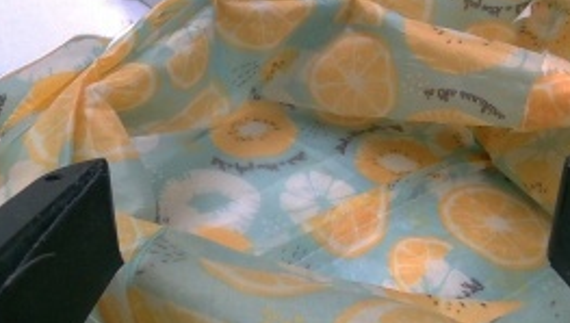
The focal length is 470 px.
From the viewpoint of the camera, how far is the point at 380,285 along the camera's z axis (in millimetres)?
196

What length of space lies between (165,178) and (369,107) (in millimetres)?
103

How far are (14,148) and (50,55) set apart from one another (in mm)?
43

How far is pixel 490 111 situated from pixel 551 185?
0.047 metres

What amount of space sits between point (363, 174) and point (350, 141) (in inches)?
0.93

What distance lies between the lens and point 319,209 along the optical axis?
0.721 ft

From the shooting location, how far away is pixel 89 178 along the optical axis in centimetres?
8.3

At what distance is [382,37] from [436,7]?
0.037 m

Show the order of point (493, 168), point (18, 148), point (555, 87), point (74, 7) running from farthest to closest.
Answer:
point (74, 7) > point (493, 168) > point (555, 87) > point (18, 148)

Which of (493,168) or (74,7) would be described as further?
(74,7)

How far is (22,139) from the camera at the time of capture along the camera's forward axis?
0.457 ft

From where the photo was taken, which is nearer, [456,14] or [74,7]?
[456,14]

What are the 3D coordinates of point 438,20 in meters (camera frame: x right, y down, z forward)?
(0.076, -0.069, 0.229)

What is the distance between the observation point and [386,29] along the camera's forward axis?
0.703ft

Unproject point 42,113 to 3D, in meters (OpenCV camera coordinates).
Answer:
(-0.076, -0.015, 0.146)

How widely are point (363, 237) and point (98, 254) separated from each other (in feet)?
0.475

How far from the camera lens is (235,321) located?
0.334 feet

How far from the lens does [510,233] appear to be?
217mm

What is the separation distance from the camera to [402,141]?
0.258 metres

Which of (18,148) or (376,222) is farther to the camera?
(376,222)

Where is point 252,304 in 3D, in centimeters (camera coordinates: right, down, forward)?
(-0.7, 3.1, 10.4)

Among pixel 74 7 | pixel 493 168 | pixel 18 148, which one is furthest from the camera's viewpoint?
pixel 74 7

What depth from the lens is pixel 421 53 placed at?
0.687 ft
